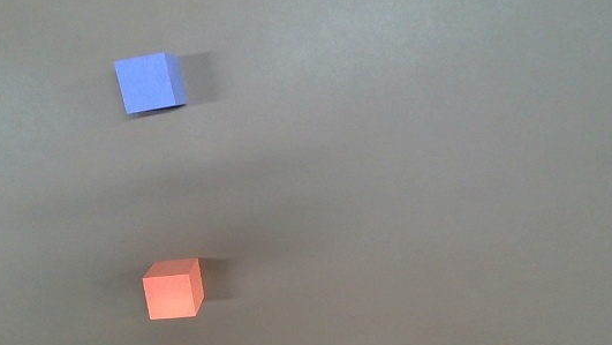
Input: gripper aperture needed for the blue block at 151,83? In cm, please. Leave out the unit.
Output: 7.3
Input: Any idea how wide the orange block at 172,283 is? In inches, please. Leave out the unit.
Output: 2.9
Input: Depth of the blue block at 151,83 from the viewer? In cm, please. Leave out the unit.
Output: 50.9
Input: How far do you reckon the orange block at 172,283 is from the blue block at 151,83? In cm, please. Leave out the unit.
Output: 24.9
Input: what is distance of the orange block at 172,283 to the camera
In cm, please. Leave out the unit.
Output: 57.7
